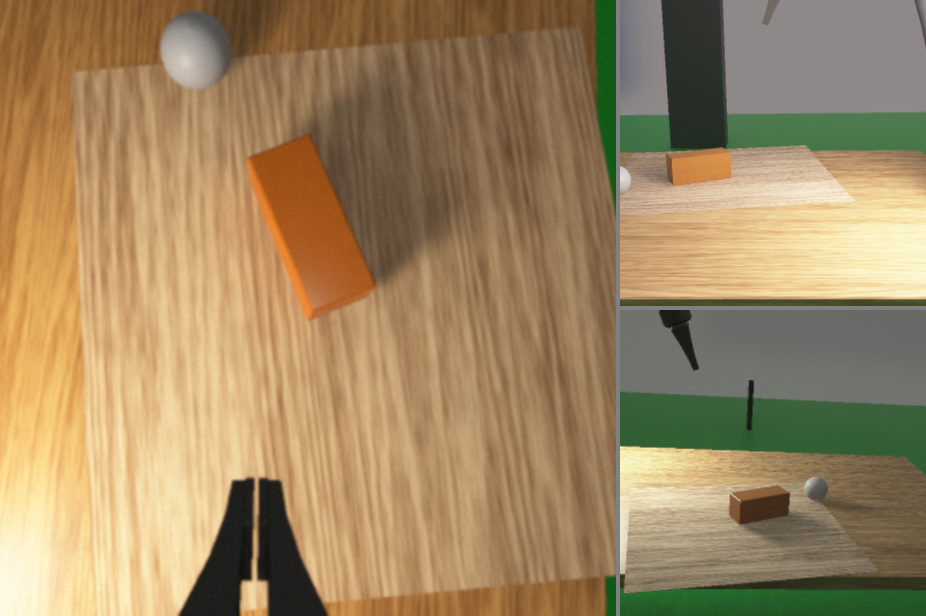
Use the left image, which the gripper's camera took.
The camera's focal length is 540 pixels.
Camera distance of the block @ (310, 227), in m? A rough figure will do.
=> Maybe 0.38 metres.
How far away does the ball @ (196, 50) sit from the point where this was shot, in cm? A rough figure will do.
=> Estimated at 40 centimetres.
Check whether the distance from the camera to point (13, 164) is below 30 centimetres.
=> nope
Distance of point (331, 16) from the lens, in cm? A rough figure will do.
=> Somewhere near 47 centimetres.
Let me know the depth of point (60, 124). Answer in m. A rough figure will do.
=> I'd say 0.44 metres.
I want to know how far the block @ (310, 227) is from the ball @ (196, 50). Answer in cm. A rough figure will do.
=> 16 centimetres or so.
